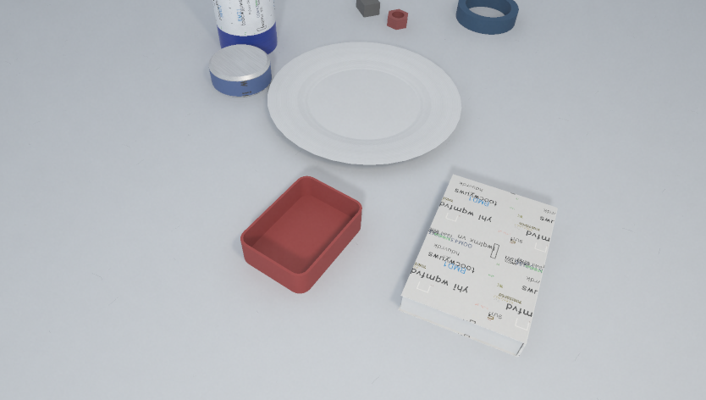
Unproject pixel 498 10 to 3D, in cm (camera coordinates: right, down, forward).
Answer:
(25.2, -32.8, 92.2)

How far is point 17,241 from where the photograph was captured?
0.572 meters

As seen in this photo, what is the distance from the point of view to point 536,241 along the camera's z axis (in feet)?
1.834

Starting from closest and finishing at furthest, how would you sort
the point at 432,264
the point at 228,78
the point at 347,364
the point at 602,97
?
the point at 347,364
the point at 432,264
the point at 228,78
the point at 602,97

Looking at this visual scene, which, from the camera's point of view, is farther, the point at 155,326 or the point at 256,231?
the point at 256,231

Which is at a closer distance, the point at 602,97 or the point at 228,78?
the point at 228,78

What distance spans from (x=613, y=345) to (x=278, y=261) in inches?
13.51

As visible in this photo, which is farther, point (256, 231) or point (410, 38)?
point (410, 38)

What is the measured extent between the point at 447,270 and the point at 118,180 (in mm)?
398

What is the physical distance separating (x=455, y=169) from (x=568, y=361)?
0.855ft

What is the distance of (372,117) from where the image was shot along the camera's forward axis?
71.9cm

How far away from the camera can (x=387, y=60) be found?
79.6 centimetres

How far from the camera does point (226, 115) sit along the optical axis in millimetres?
718

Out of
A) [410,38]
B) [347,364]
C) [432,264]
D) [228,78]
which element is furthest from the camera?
[410,38]

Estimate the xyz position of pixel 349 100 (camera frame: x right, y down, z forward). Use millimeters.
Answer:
(-5, -138, 741)

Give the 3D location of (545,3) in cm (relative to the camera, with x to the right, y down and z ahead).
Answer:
(34.2, -34.8, 94.3)

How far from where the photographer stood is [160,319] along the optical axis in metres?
0.518

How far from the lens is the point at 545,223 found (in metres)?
0.575

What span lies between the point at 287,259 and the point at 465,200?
20.6 cm

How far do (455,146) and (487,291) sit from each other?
0.238m

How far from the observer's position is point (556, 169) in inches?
26.43

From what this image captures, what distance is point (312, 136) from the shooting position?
681 millimetres

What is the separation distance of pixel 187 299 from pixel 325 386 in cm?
16.5
